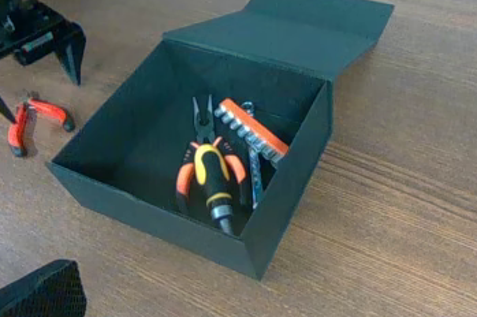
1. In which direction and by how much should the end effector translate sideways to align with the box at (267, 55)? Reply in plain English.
I need to move sideways to line up with the box at (267, 55), and the move is 1.3 in left.
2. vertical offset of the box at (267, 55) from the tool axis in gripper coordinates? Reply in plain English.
The gripper's vertical error to the box at (267, 55), expressed in its own frame, is 2.2 in down.
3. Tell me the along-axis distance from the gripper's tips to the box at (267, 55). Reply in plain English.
The box at (267, 55) lies ahead of the gripper tips, along the gripper axis, by 14.7 in.
